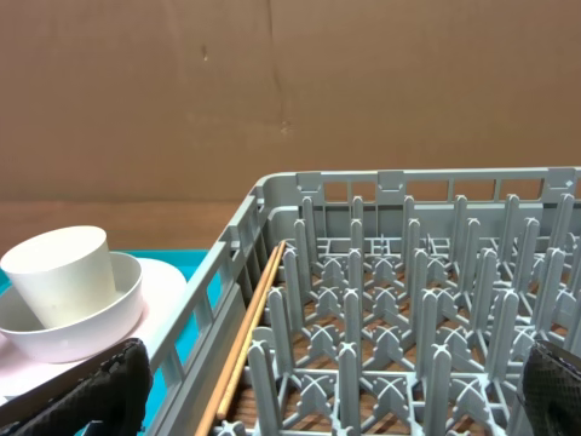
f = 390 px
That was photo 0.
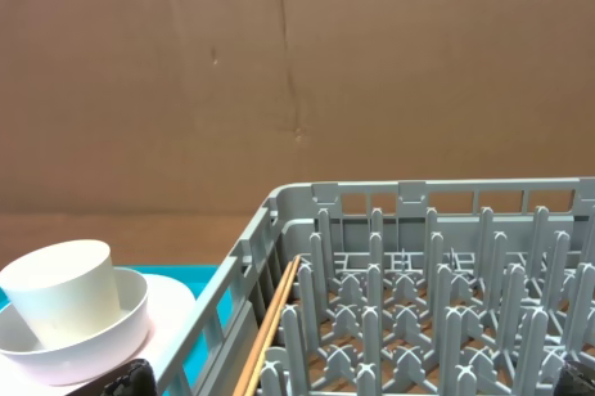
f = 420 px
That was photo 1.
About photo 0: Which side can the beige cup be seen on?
left
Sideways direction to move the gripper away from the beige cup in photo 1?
right
